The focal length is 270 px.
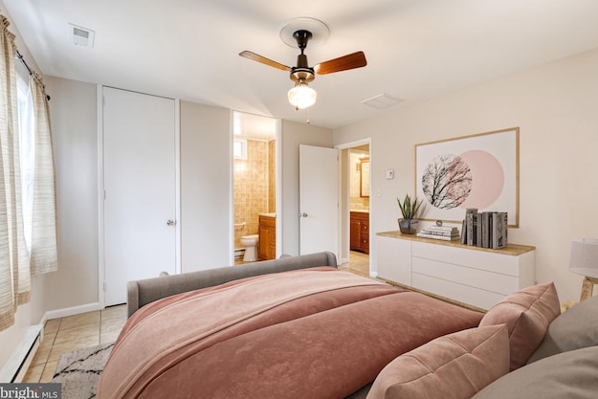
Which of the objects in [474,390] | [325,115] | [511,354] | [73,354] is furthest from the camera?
[325,115]

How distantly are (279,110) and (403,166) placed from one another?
184 cm

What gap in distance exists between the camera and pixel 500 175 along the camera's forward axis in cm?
268

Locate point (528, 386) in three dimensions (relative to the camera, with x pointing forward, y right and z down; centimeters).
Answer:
(50, 43, 35)

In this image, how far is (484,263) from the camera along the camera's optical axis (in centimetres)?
246

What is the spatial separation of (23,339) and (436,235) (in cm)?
377

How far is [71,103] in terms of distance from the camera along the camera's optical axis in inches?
109

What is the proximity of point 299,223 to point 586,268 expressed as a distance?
10.4 feet

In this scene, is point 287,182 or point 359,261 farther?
point 359,261

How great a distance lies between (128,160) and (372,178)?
3168 millimetres

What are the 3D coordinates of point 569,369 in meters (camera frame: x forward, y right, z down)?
(0.53, 0.54, 0.34)

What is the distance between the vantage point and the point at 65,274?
9.03 ft

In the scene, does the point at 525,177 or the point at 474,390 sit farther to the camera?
the point at 525,177

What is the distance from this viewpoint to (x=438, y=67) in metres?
2.46

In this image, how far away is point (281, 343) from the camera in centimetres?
82

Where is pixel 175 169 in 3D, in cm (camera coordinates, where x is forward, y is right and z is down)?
(327, -150, -36)

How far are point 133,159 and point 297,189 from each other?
220cm

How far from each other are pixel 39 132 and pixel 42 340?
1743 millimetres

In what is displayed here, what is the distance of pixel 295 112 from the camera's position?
3790mm

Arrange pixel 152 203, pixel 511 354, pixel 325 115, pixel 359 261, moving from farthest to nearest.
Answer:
pixel 359 261 > pixel 325 115 > pixel 152 203 > pixel 511 354

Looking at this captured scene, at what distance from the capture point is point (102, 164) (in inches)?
114

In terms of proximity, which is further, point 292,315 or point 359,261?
point 359,261

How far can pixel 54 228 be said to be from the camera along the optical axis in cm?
231
